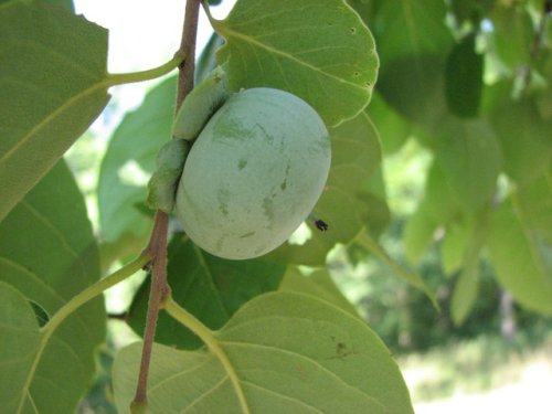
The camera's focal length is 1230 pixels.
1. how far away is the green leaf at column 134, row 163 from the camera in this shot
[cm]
30.8
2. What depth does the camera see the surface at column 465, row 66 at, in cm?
32.1
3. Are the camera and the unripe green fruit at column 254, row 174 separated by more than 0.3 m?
nope
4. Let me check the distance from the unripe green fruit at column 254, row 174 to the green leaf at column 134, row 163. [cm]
14.6
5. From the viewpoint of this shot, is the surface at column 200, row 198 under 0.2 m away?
yep
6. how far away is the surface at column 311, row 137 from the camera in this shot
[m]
0.171
